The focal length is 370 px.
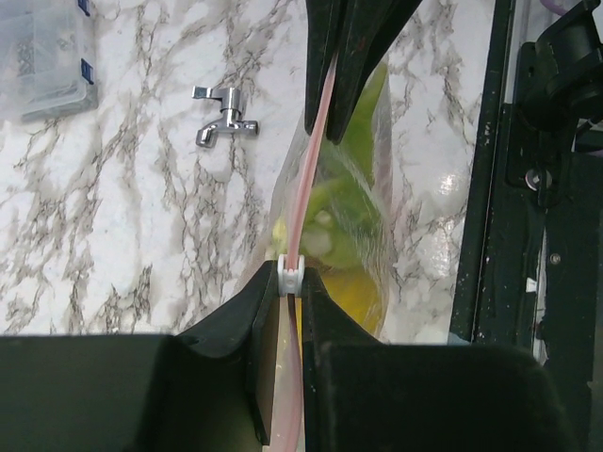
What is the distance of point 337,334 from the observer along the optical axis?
80 mm

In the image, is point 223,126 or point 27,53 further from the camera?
point 27,53

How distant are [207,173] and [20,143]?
0.969 feet

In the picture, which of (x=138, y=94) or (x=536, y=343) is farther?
(x=138, y=94)

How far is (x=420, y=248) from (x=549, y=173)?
0.181 metres

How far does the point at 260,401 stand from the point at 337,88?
0.328 feet

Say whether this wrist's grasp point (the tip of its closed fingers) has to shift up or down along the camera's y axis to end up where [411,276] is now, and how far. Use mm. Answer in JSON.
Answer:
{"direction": "down", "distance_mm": 36}

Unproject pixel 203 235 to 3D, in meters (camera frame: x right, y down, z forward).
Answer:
(-0.130, 0.007, 0.479)

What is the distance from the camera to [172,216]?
0.489 metres

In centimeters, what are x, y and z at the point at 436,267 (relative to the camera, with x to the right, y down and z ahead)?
(15.9, 4.5, 44.1)

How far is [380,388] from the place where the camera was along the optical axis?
31 millimetres

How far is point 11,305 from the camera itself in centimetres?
48.5

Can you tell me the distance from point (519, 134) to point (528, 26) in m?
0.163

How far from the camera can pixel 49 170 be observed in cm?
52.2

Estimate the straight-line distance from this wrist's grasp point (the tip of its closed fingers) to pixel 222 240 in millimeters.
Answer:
340

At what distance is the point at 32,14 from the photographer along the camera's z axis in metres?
0.542

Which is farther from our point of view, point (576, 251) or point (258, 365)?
point (576, 251)

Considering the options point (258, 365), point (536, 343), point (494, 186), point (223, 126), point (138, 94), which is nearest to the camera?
point (258, 365)

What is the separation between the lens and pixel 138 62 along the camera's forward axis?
0.545 metres

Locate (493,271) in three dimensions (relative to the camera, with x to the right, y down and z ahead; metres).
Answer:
(0.225, 0.049, 0.436)

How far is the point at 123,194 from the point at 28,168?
158mm

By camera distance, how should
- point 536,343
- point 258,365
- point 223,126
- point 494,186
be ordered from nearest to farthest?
point 258,365 → point 536,343 → point 494,186 → point 223,126

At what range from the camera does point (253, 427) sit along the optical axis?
8.3 cm

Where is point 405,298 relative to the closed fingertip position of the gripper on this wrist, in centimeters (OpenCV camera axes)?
(12.7, 6.1, 28.9)

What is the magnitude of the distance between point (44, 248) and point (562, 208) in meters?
0.668

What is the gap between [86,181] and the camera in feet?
1.682

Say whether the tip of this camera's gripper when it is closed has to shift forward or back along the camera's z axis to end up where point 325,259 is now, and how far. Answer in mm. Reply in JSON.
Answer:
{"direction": "forward", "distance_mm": 21}
